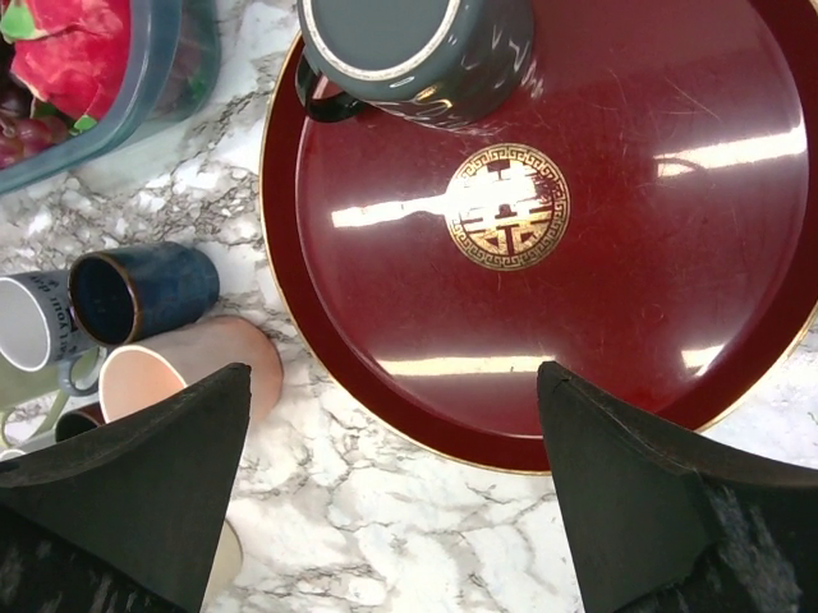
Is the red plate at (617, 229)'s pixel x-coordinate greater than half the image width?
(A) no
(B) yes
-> (B) yes
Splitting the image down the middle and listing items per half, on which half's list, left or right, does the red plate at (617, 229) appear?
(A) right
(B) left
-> (A) right
